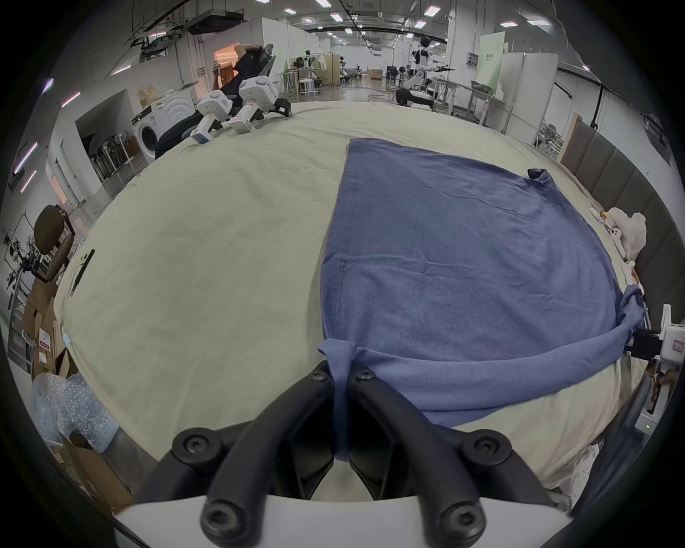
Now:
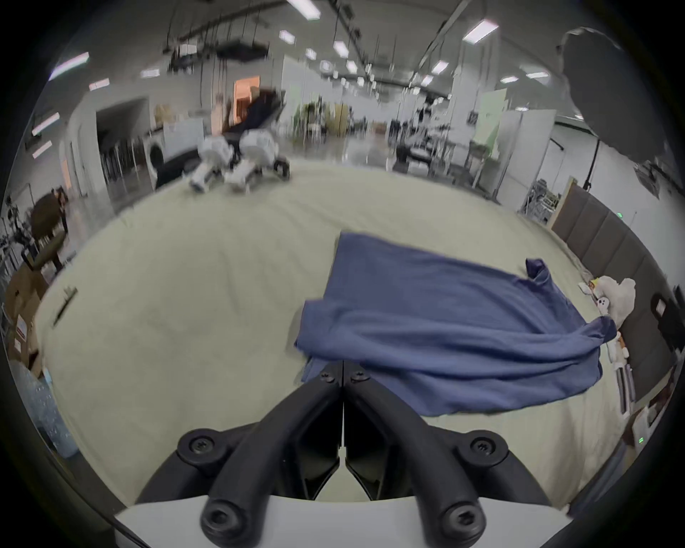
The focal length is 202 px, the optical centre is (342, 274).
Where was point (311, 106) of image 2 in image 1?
[300, 60]
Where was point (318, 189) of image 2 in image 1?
[317, 119]
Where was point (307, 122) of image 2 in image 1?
[297, 77]
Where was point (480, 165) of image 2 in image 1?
[485, 106]
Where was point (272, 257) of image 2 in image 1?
[283, 160]
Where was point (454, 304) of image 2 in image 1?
[446, 181]
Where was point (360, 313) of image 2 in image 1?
[360, 181]
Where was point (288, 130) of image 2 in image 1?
[279, 87]
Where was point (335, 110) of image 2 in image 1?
[326, 60]
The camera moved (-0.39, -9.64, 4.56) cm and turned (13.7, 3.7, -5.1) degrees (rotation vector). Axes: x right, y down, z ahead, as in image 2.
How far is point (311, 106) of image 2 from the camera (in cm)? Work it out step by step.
In image 1: (300, 60)
Lens distortion: too large to triangulate
Depth by eye ~ 427.4 cm
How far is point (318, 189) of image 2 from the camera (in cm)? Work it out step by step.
In image 1: (317, 119)
Lens distortion: too large to triangulate
Depth by eye ~ 47.6 cm
